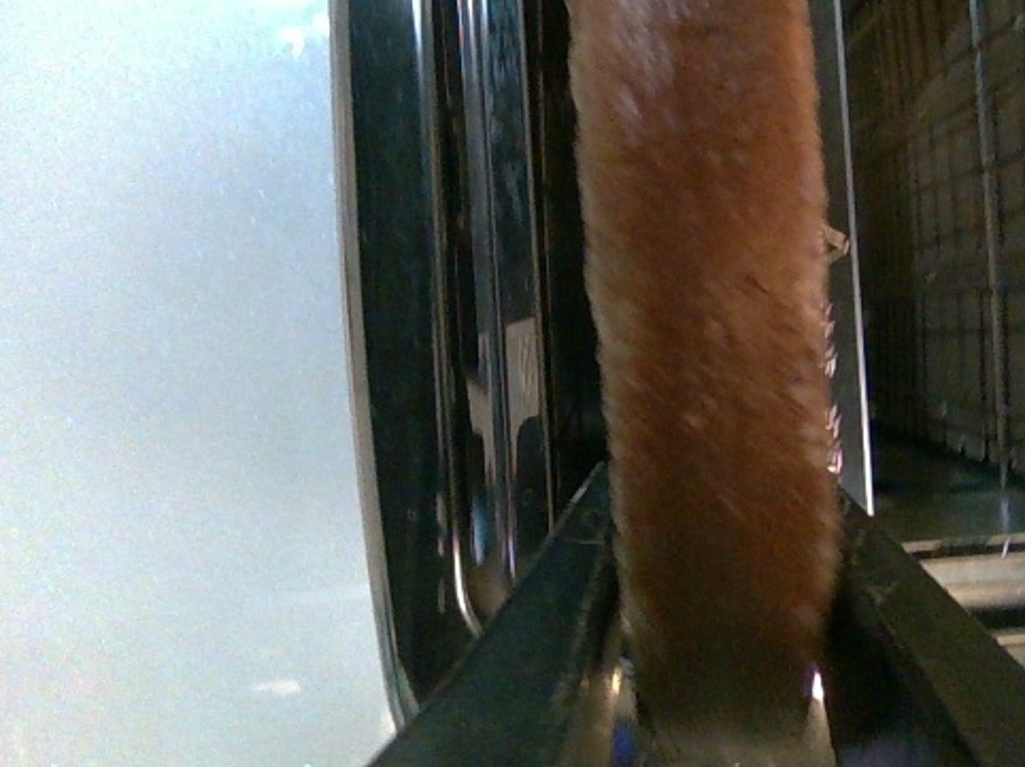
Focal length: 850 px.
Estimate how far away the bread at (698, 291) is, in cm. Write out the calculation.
True size ≈ 2.0 cm
Opposite edges: (589, 300), (828, 282)
Apparent size = √((828 - 589)² + (300 - 282)²) = 240 px
Depth = focal length · true size / apparent size = 850 · 2.0 / 240 = 7.1 cm
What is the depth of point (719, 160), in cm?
6.9
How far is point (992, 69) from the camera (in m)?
0.17
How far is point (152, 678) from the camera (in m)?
0.31
